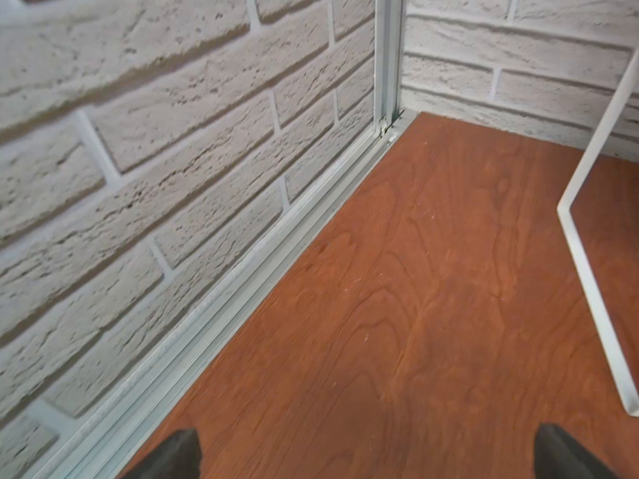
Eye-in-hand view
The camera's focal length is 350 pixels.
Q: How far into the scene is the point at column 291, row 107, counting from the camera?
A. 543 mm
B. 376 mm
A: B.
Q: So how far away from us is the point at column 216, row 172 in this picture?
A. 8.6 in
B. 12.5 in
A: B.
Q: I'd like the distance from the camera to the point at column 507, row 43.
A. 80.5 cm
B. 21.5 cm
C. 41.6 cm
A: C.
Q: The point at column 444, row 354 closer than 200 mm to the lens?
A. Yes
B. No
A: B.
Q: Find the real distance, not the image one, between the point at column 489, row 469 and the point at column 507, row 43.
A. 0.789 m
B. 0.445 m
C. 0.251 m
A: B.
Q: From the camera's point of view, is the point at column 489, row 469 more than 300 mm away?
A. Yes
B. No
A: B.
